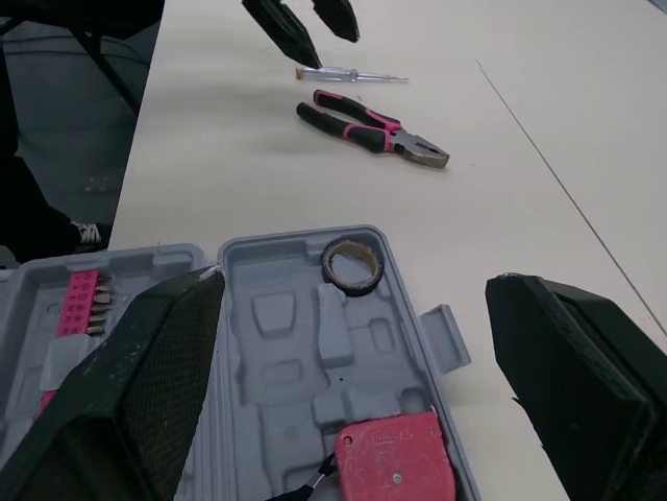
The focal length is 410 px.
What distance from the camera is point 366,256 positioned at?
0.29 m

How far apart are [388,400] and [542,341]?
0.542ft

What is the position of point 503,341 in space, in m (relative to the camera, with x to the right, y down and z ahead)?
(0.038, 0.020, 0.091)

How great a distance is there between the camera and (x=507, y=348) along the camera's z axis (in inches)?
3.53

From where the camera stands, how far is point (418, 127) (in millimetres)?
424

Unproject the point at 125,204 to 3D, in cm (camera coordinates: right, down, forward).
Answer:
(-16.7, -3.8, 32.5)

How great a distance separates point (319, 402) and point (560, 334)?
0.18 meters

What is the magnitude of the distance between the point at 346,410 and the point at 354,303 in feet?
0.24

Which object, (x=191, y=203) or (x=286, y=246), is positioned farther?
(x=191, y=203)

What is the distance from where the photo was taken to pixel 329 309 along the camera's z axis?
0.26 m

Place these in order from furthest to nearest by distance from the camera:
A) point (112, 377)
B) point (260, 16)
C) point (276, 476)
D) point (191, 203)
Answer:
point (191, 203), point (260, 16), point (276, 476), point (112, 377)

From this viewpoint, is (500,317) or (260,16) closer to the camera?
(500,317)

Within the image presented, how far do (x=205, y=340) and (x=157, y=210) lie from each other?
0.886 feet

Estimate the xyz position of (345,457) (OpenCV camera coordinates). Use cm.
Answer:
(0.6, 10.3, 20.4)

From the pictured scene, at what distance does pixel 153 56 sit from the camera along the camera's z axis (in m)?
0.46

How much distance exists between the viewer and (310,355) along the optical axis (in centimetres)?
25.6

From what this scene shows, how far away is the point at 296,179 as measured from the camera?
365 millimetres

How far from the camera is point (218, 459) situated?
0.658 feet

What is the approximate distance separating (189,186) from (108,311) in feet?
0.44

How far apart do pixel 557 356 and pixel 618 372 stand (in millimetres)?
10

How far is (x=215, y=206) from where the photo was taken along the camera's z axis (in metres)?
0.34

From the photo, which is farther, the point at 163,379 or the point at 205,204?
the point at 205,204

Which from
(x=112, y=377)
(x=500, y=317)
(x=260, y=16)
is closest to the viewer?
(x=112, y=377)
